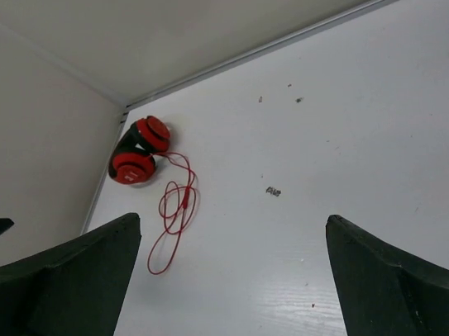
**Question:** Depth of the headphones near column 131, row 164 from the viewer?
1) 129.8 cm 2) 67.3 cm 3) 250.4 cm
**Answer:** 2) 67.3 cm

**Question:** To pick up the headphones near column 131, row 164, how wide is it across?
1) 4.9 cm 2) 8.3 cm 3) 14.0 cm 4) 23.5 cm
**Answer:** 2) 8.3 cm

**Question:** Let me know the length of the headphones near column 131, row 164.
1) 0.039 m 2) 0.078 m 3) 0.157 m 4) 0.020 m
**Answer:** 3) 0.157 m

